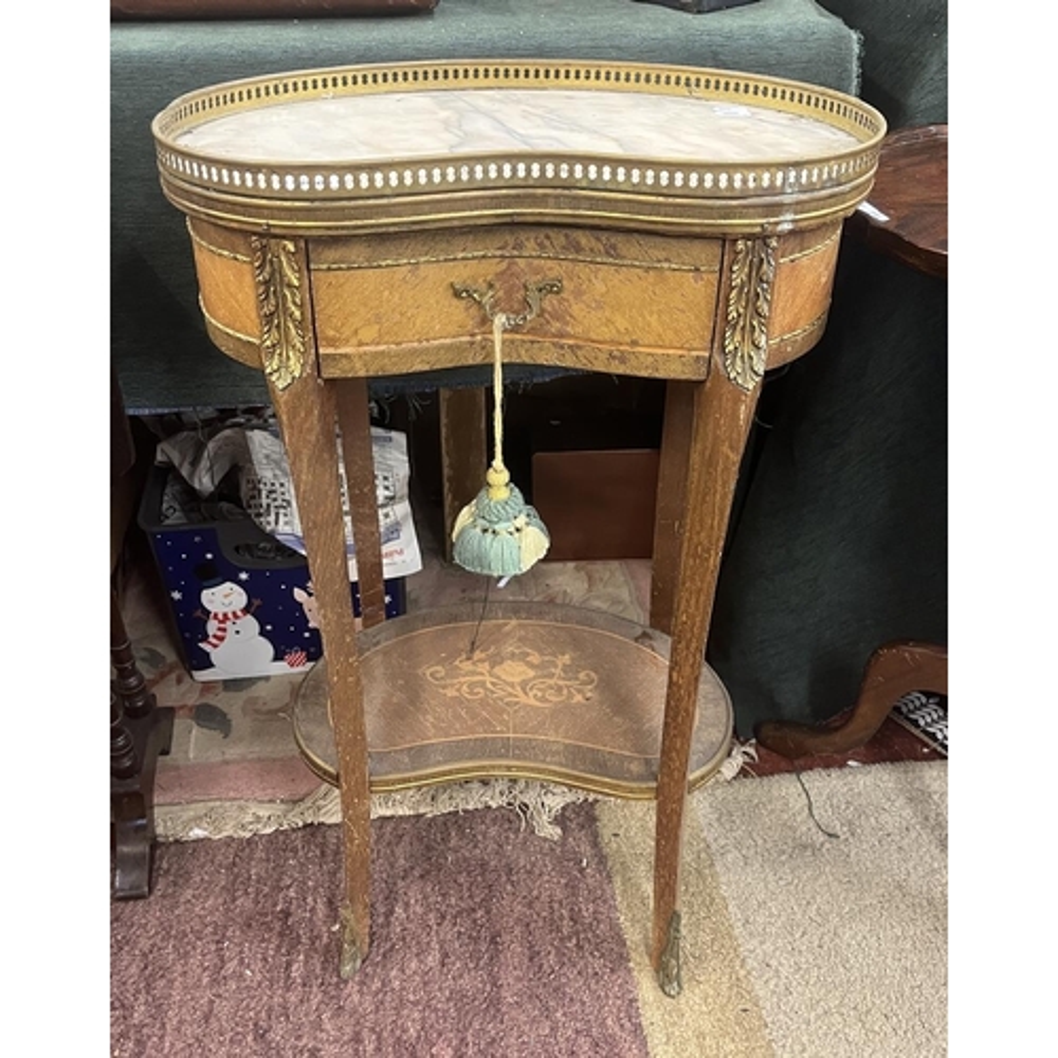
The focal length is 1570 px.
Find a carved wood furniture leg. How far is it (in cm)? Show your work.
Position in the image: (705, 557)
Edge pixels: (661, 982), (750, 240)
Apparent size = √((750 − 661)² + (982 − 240)²) = 747 px
Physical size ≈ 59.6 cm
Distance from the camera = focal length × physical size / apparent size = 1570 × 59.6 / 747 = 125.3 cm
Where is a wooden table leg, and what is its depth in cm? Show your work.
Position in the image: (324, 555)
Edge pixels: (280, 244), (362, 961)
Apparent size = √((362 − 280)² + (961 − 244)²) = 722 px
Physical size ≈ 58.1 cm
Distance from the camera = focal length × physical size / apparent size = 1570 × 58.1 / 722 = 126.3 cm
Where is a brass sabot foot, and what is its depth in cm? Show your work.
Position in the image: (350, 949)
Edge pixels: (345, 910), (350, 976)
Apparent size = √((350 − 345)² + (976 − 910)²) = 66 px
Physical size ≈ 6.4 cm
Distance from the camera = focal length × physical size / apparent size = 1570 × 6.4 / 66 = 152.2 cm
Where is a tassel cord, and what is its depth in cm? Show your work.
Position in the image: (498, 390)
Edge pixels: (498, 314), (498, 470)
Apparent size = 470 − 314 = 156 px
Physical size ≈ 12.0 cm
Distance from the camera = focal length × physical size / apparent size = 1570 × 12.0 / 156 = 120.8 cm
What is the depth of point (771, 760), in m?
1.81
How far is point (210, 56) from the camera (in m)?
1.46
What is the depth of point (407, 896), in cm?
163.1
